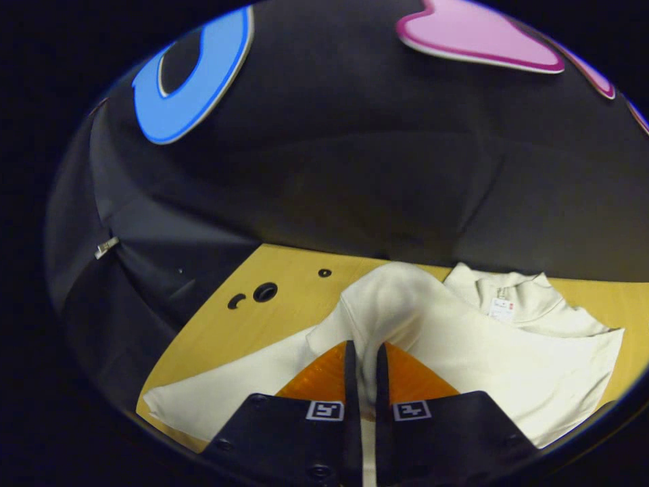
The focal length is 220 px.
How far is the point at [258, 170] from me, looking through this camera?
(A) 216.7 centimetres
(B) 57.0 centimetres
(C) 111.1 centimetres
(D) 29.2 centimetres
D
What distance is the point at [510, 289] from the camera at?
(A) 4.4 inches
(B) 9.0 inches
B
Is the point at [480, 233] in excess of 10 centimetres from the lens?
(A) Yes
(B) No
A
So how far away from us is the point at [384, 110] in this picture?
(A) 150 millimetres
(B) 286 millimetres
A
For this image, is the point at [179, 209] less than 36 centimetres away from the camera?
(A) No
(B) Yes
A
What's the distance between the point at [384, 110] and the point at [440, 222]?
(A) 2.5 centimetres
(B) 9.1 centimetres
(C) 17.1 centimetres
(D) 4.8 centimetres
C
